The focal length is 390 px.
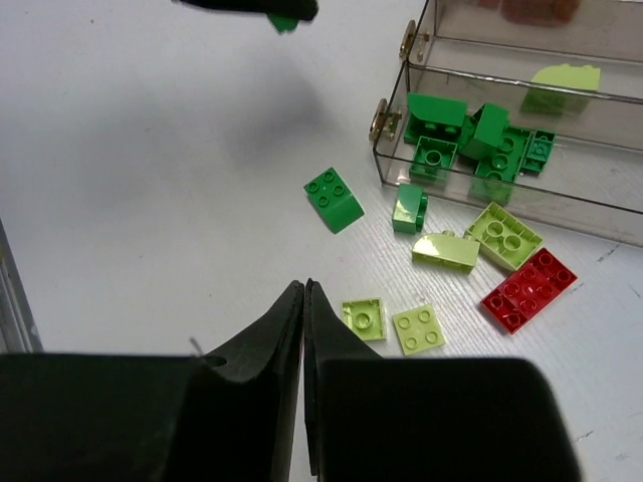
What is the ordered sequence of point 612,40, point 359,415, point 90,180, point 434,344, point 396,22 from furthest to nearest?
point 90,180 → point 396,22 → point 612,40 → point 434,344 → point 359,415

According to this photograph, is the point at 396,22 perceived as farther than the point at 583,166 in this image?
Yes

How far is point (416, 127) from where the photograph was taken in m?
0.340

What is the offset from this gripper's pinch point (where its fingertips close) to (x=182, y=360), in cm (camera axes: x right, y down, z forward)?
(-0.6, -0.7, -11.5)

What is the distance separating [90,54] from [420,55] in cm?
41.0

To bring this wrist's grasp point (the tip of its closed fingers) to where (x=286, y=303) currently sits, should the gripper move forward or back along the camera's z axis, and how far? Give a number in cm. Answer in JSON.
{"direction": "back", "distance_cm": 3.0}

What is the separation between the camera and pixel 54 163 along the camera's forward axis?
453 mm

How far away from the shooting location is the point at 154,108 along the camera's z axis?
17.26 inches

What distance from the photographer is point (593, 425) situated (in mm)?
272

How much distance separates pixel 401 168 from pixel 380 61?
0.144 metres

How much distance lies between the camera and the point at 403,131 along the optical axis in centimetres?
35.9

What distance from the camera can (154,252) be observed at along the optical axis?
39.1 cm

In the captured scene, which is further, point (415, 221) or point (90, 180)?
point (90, 180)

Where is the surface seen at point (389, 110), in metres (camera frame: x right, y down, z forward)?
(0.052, -0.105, 0.304)

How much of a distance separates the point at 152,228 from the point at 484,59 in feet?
1.178

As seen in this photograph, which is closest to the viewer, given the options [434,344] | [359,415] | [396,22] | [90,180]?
[359,415]

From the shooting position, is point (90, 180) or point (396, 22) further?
point (90, 180)

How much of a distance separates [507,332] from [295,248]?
0.613 feet

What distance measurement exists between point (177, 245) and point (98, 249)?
93 mm

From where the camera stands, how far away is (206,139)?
0.411 metres

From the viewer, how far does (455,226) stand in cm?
32.9

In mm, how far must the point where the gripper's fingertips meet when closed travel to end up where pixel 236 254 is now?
232

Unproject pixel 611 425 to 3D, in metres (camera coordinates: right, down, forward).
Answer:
(0.201, 0.124, 0.270)

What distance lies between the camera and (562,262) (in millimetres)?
303

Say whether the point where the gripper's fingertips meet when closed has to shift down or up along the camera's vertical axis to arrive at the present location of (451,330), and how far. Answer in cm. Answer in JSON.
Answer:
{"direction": "down", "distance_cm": 5.0}

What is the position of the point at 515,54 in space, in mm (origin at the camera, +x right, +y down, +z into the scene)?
(176, -174, 353)

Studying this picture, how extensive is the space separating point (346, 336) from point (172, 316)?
0.315 meters
